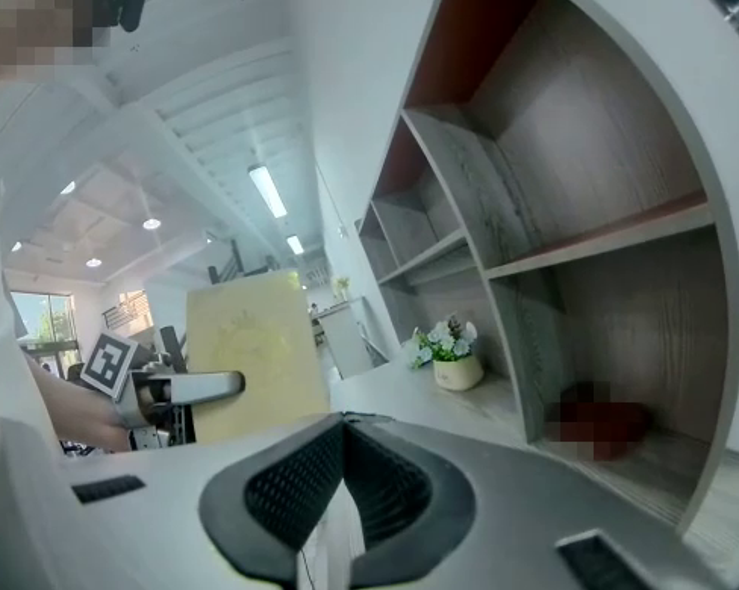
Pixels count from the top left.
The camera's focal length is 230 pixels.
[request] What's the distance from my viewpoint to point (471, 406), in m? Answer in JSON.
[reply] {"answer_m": 0.467}
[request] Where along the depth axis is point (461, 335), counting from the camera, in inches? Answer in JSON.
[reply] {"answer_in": 21.6}
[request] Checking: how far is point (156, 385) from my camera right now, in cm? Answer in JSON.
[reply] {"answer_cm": 17.2}
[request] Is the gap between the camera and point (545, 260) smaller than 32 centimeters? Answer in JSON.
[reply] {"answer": true}
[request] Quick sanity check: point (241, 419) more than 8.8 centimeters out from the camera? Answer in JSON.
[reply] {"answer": true}
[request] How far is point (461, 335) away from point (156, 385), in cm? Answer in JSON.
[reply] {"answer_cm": 58.7}
